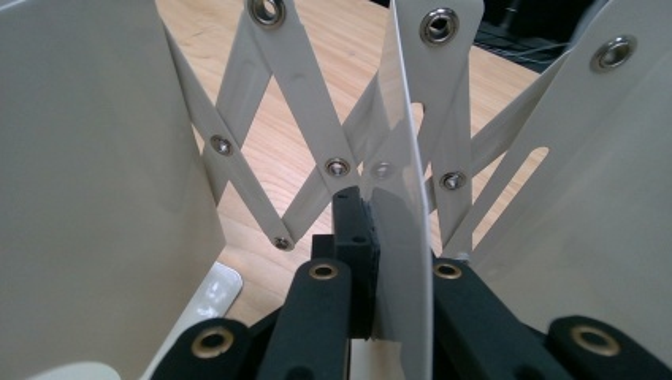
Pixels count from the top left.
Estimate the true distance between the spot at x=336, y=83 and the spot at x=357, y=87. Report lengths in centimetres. 2.1 centimetres
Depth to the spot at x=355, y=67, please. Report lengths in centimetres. 35.6 centimetres
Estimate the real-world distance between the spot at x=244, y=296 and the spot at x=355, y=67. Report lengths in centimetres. 25.9 centimetres
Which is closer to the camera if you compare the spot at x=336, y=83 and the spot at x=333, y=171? The spot at x=333, y=171
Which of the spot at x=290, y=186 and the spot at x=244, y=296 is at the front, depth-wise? The spot at x=244, y=296
